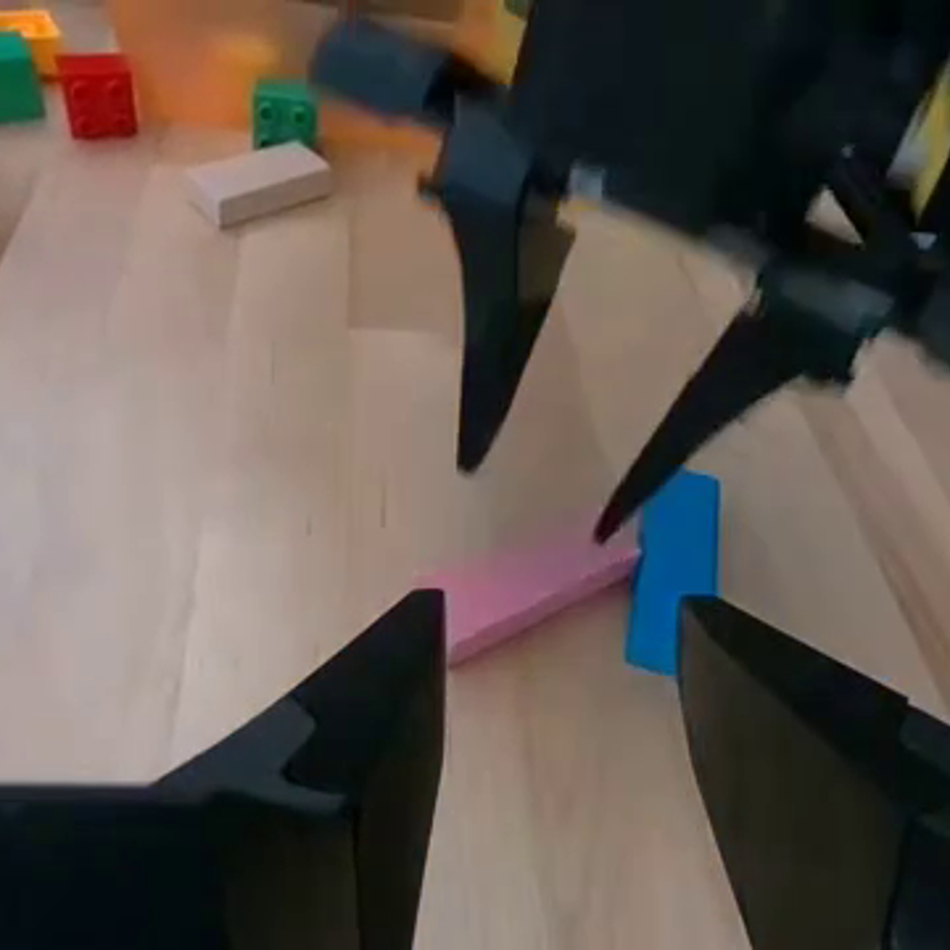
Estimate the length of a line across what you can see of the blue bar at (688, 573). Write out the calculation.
Real size ≈ 2.7 cm
Endpoints: (636, 567), (720, 577)
Size in the image = sqrt((720 - 636)^2 + (577 - 567)^2) = 85 px
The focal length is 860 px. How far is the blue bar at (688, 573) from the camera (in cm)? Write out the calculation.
Depth = focal length * real size / size in the image = 860 * 2.7 / 85 = 27.3 cm
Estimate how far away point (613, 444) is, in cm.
32.6
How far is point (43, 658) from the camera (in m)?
0.236
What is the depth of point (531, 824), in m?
0.226
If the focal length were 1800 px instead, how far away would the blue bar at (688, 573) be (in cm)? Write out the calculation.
Depth = focal length * real size / size in the image = 1800 * 2.7 / 85 = 57.2 cm
